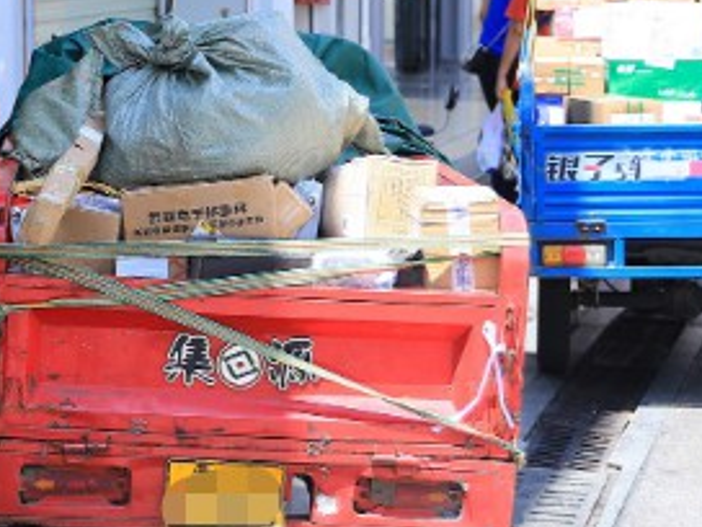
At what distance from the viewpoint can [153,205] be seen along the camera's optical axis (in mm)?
5929

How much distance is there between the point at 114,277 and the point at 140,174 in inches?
23.1

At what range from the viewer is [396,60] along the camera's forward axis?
21430 millimetres

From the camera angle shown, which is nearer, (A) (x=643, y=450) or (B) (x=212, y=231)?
(B) (x=212, y=231)

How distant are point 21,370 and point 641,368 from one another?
5.02 m

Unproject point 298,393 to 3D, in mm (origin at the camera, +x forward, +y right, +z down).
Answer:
(5616, -131, 322)

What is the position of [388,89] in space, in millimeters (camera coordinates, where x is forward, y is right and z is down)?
(7661, 126, -588)

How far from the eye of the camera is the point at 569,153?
30.2ft

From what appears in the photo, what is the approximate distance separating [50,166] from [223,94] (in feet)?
1.76

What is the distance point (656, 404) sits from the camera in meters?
9.40

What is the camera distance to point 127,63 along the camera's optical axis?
6.43 metres

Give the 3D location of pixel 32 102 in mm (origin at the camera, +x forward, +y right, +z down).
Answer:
(6430, -911, -462)

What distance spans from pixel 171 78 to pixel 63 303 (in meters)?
0.94

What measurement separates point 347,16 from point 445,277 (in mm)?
11882

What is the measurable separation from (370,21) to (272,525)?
12746 mm

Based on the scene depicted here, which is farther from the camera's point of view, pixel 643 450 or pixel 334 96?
pixel 643 450

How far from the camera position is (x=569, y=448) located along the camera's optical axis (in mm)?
8630

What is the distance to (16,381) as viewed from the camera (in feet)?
18.3

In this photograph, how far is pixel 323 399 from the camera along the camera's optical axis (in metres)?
5.62

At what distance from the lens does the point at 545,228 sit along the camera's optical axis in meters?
9.27
